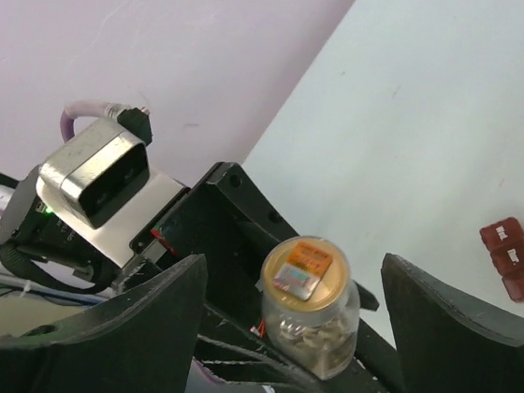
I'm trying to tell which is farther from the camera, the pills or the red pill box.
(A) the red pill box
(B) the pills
A
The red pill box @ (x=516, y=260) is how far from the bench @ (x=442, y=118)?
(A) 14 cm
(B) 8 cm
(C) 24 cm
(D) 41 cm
C
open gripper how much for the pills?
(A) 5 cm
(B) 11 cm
A
